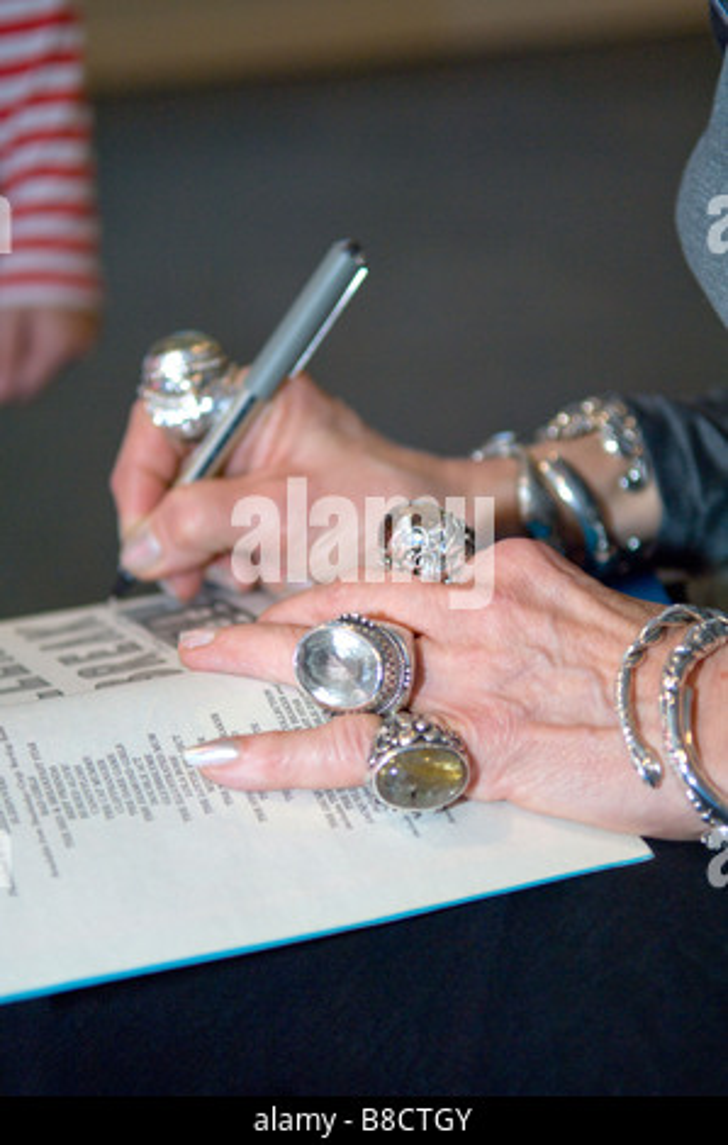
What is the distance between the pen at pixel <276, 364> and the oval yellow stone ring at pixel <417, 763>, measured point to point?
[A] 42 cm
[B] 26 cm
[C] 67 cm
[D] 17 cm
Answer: D
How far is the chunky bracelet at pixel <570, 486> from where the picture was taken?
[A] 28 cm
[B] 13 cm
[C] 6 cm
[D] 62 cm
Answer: D
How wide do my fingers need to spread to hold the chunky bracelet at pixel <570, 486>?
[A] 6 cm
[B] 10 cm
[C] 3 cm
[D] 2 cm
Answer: A
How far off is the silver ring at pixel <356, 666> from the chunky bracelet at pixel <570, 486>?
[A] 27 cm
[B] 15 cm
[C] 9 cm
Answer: B
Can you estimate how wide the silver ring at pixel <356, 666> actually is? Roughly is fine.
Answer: 3 cm
